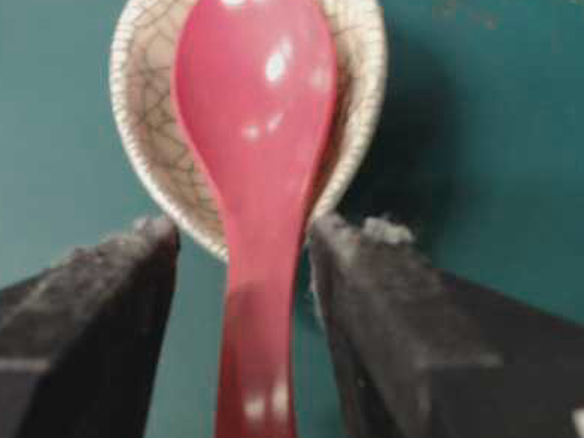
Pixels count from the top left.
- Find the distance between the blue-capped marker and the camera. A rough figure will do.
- I can't find the blue-capped marker in this picture.
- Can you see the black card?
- Nope.
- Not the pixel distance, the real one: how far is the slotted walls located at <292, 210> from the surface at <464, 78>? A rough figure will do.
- I can't spot any slotted walls.
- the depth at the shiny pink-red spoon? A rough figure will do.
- Around 20 cm.
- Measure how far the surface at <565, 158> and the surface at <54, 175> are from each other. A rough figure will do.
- Around 12 cm.
